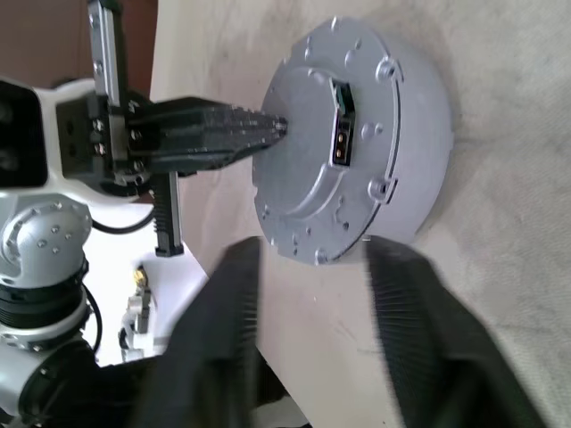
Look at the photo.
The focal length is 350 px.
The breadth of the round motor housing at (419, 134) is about 0.060 metres.
